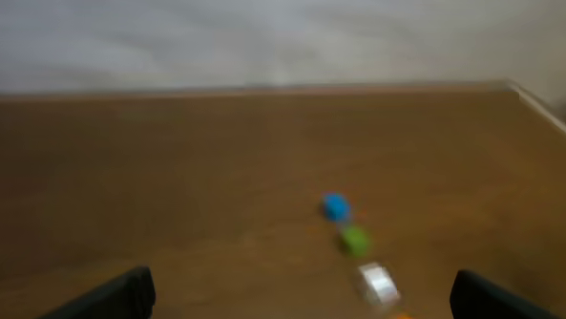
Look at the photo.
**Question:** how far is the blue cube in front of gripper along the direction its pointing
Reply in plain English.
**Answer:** 11.8 inches forward.

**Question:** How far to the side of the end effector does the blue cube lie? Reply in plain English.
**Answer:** 1.3 inches to the right, approximately.

